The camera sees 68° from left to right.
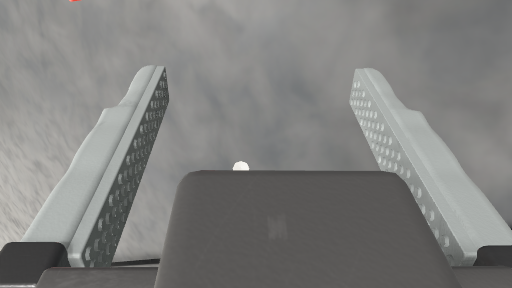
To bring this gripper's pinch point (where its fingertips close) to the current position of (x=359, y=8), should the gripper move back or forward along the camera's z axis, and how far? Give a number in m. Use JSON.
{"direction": "forward", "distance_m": 0.039}

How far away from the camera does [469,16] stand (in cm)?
17.8

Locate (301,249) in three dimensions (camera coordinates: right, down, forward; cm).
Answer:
(0.5, 1.1, 4.0)

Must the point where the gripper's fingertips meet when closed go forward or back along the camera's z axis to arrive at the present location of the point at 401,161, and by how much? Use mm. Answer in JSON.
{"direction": "back", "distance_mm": 53}

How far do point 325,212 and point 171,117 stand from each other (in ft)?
1.021

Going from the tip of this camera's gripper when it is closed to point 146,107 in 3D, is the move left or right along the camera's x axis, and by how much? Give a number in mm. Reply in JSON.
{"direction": "left", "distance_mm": 40}

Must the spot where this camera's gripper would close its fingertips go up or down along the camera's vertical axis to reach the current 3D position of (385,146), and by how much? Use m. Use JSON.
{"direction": "down", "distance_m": 0.027}

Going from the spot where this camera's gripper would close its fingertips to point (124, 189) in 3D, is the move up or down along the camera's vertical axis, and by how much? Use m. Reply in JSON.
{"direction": "down", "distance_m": 0.039}

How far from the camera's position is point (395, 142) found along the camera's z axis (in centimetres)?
11.9

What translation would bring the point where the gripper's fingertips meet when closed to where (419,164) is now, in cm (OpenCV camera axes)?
(4.4, 3.2, -6.0)

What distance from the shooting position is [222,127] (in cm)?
30.9

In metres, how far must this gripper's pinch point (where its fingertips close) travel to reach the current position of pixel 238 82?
0.115

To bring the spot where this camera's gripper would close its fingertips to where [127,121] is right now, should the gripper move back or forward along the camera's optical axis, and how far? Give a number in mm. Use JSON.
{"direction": "back", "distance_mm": 45}

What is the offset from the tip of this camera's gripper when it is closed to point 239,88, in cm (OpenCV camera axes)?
(-1.4, -1.5, 11.4)

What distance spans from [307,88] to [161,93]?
0.396 feet

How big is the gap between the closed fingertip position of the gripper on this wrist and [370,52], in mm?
82

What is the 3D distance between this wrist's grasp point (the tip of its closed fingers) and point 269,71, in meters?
0.095

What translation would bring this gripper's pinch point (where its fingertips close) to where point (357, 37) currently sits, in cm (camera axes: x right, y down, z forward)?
(5.5, -3.4, 4.7)

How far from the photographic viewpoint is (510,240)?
8.3 centimetres

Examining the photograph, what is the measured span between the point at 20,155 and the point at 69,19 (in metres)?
0.346
